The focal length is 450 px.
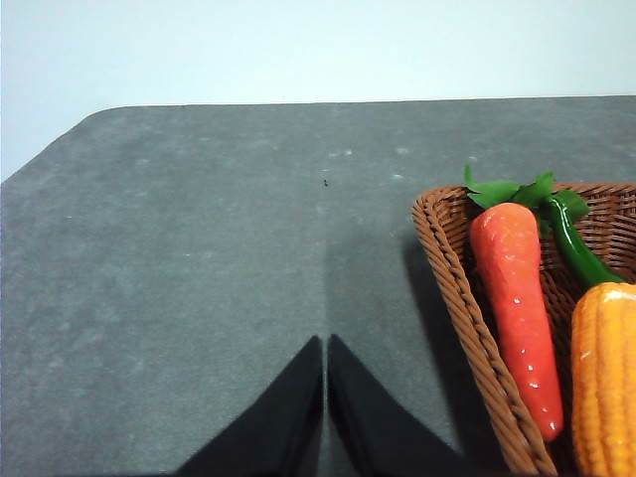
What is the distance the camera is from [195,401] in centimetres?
25.1

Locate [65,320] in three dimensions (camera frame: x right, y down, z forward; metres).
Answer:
(-0.179, 0.056, 0.306)

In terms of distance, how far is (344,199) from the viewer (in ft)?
1.476

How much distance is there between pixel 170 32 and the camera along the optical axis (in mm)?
656

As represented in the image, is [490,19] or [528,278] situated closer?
[528,278]

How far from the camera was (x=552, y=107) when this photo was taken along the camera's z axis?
68.8cm

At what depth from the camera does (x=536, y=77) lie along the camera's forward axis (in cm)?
71.7

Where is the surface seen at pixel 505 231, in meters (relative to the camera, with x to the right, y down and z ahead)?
(0.105, -0.004, 0.272)

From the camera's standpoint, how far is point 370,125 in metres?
0.635

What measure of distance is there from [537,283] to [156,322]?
0.790ft

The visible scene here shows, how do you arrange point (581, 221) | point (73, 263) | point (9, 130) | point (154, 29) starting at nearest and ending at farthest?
1. point (581, 221)
2. point (73, 263)
3. point (154, 29)
4. point (9, 130)

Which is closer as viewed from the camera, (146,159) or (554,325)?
(554,325)

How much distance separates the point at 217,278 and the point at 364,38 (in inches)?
18.97

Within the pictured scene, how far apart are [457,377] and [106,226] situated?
323mm

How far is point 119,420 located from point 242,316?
0.314ft

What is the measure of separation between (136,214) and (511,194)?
328 millimetres

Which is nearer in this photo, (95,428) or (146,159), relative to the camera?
(95,428)

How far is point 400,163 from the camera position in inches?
20.58

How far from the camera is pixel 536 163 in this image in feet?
1.689

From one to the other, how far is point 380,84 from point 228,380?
56.9 centimetres

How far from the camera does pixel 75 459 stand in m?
0.222

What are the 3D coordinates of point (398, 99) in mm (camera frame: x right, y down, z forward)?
(109, -222, 726)

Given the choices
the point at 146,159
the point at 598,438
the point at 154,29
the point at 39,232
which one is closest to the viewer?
the point at 598,438
